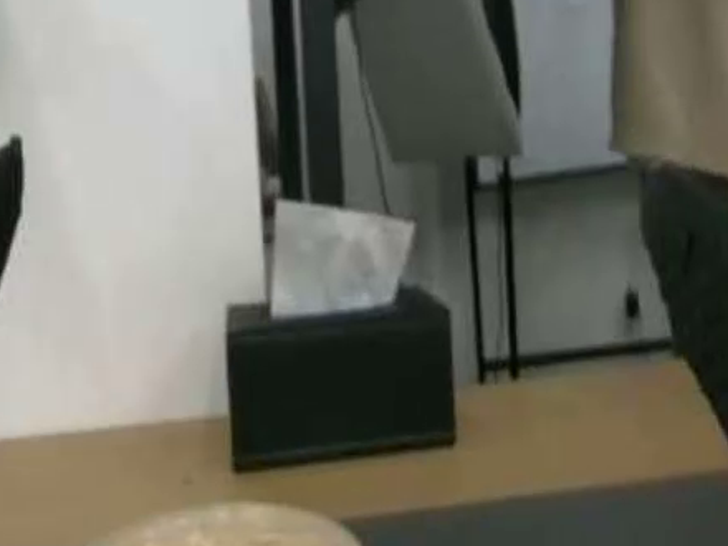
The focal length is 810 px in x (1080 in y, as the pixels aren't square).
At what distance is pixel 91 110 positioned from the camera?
0.83m

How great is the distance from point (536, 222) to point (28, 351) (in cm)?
238.8

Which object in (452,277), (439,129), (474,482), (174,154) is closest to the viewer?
(474,482)

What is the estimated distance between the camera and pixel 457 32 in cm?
193.4

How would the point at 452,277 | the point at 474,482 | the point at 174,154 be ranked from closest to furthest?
the point at 474,482, the point at 174,154, the point at 452,277

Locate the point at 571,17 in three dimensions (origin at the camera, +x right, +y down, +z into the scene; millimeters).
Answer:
(720, -677, 2885)

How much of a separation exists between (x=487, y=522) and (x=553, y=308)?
8.221ft

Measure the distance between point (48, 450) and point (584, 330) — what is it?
8.299 ft

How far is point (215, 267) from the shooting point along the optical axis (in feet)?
2.83

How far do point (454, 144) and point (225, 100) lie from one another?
1335 mm

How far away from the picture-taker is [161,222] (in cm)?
84.7

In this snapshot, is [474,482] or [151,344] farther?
[151,344]

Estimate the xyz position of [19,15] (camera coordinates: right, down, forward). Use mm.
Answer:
(-365, -204, 805)

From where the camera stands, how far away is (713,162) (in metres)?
1.41

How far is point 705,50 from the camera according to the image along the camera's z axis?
1.40m

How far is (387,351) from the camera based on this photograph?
720mm

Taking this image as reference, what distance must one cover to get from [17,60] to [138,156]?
5.87 inches

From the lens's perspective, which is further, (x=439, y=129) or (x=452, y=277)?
(x=452, y=277)

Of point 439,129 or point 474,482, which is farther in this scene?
point 439,129

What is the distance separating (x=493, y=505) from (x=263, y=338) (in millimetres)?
216

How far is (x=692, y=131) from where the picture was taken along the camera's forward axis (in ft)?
4.67

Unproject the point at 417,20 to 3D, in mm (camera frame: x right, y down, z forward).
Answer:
(130, -473, 2005)

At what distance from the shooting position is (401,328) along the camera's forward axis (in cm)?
72.0
